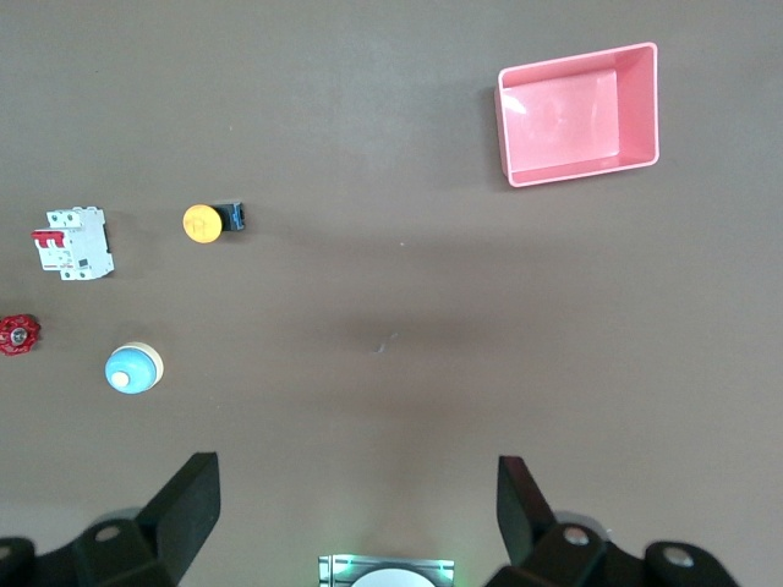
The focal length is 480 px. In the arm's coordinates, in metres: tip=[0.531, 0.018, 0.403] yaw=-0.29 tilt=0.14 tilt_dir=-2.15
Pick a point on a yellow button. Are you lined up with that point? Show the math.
Yellow button: at (202, 223)
Going straight down, the gripper lands at: (396, 258)
Error right in the image ≈ -0.193 m
Error up in the image ≈ 0.052 m
Image right, in the arm's axes = (cos(yaw), sin(yaw)) = (cos(-0.29), sin(-0.29)) = (0.958, -0.286)
Image up, in the arm's axes = (-sin(yaw), cos(yaw)) = (0.286, 0.958)
Move = error right × image right + error up × image up = -0.193 × (0.958, -0.286) + 0.052 × (0.286, 0.958) = (-0.170, 0.105) m
New position = tip + move = (0.531, 0.018) + (-0.170, 0.105) = (0.361, 0.123) m
Distance to move = √((-0.170)² + 0.105²) = 0.200 m
Lined up (within 0.02 m)? 0.200 ≥ 0.02, so no
